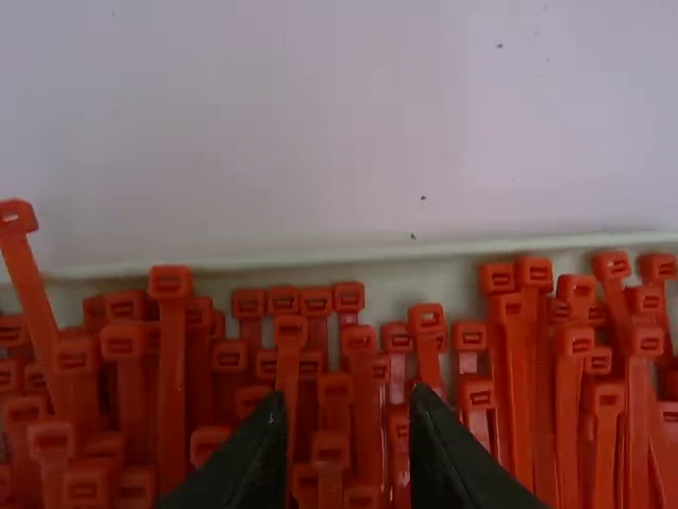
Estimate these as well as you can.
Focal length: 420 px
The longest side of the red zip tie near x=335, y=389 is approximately 1.5 centimetres.
